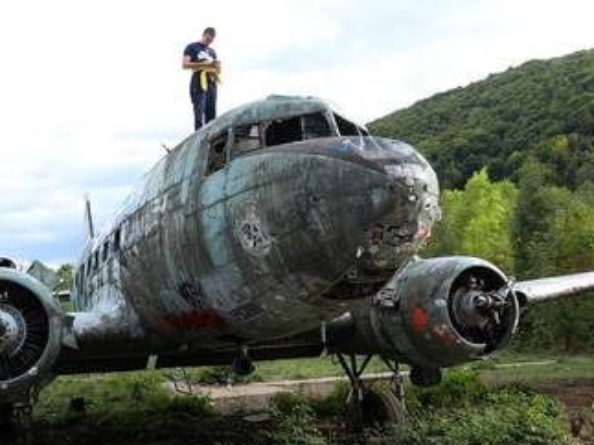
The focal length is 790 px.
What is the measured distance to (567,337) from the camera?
3026cm

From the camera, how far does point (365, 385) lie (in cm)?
1281

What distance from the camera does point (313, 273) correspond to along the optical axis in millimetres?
6594

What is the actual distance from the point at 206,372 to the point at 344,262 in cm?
1777

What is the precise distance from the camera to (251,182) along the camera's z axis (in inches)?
276

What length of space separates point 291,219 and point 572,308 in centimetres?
2583

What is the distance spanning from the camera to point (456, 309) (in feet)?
31.7

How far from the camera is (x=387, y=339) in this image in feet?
33.9

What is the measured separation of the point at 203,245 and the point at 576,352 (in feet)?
80.4

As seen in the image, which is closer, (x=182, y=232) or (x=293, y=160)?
(x=293, y=160)

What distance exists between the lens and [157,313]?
9018mm

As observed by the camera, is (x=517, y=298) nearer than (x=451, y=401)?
Yes

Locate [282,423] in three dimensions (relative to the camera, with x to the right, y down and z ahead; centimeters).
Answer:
(-21, 283, 1108)

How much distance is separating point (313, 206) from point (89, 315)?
4.71 meters

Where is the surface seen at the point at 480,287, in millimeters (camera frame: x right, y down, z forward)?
(2302, 818, 9873)

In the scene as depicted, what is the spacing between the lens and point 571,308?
29.9 m

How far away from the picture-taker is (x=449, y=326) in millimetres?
9509

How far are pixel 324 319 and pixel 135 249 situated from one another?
2802 mm

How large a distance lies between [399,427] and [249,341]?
8.02 ft

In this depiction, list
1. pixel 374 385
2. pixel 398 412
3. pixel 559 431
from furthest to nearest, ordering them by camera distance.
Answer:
pixel 374 385, pixel 398 412, pixel 559 431

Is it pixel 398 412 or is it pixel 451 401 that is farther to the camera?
pixel 451 401

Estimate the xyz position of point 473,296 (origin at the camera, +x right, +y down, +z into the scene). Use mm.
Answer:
(2146, 906, 9584)

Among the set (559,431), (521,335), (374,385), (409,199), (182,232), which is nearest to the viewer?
(409,199)
